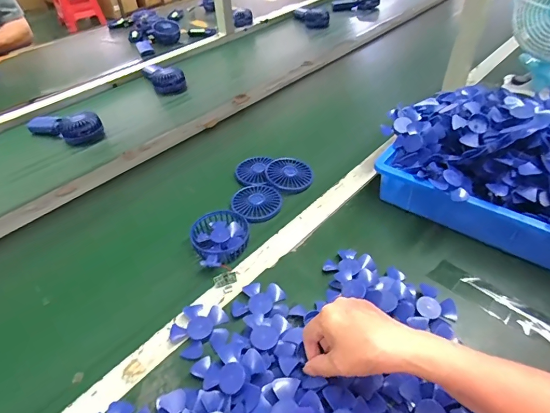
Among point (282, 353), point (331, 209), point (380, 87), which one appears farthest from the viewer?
point (380, 87)

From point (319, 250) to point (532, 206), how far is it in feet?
0.95

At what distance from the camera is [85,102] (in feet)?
3.40

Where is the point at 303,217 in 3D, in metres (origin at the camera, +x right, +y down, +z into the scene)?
(0.047, 0.018, 0.622)

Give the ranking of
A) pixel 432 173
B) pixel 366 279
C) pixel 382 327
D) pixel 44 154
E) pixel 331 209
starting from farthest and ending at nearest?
pixel 44 154 > pixel 331 209 > pixel 432 173 > pixel 366 279 > pixel 382 327

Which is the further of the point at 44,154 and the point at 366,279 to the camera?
the point at 44,154

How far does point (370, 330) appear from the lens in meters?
0.36

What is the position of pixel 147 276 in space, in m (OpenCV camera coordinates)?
(-0.206, 0.114, 0.623)

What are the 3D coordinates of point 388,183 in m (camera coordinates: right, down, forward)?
(0.187, -0.037, 0.631)

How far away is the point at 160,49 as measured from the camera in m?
1.23

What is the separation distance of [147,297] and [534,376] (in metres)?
0.51

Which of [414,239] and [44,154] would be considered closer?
[414,239]

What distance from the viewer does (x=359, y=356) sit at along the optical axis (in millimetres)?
348

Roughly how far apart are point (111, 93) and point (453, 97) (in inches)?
34.01

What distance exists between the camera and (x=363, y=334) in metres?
0.35

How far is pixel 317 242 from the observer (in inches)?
23.68

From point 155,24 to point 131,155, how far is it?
619 mm

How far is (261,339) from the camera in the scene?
0.44 meters

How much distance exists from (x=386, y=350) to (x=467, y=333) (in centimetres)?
20.1

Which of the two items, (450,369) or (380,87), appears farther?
(380,87)

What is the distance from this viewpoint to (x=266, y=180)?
2.275ft

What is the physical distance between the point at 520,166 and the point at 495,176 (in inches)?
1.21

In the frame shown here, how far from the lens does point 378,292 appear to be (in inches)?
19.79
